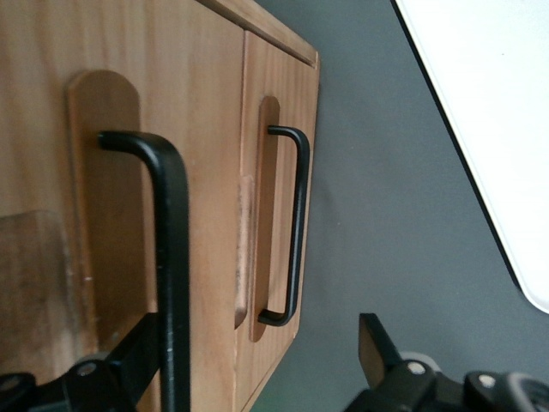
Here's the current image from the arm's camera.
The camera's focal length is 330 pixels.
point 302,231 depth estimate (centimeters): 27.5
point 57,359 depth estimate (centimeters): 12.3
point 438,319 depth estimate (centimeters): 36.3
